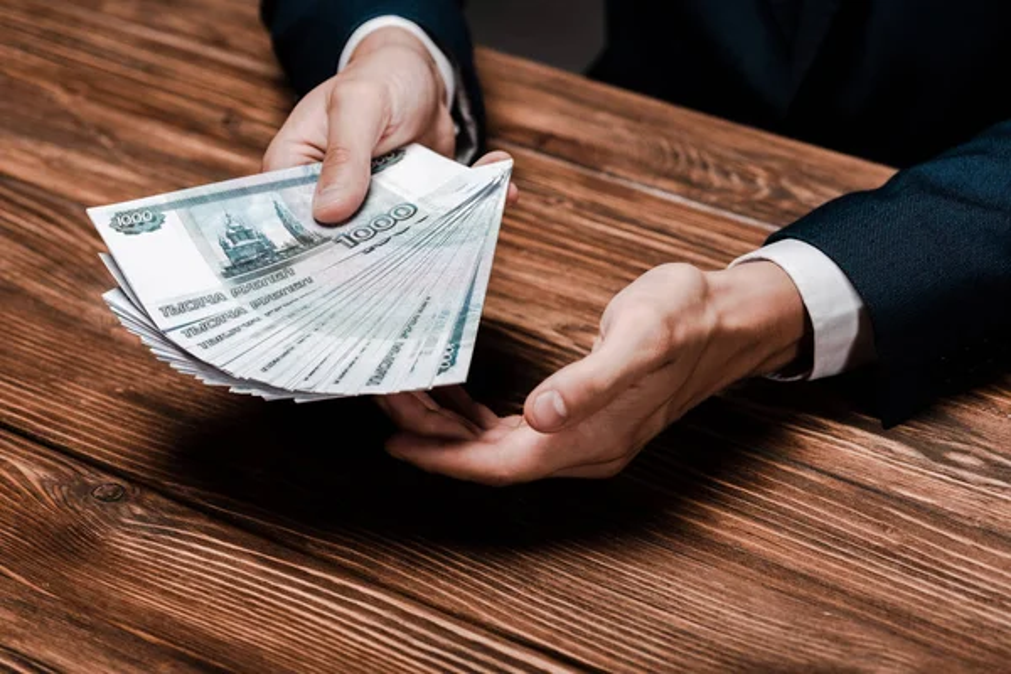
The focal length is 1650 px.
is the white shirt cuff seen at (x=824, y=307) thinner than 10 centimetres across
yep
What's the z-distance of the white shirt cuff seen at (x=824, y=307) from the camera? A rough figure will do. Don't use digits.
seventy-four centimetres
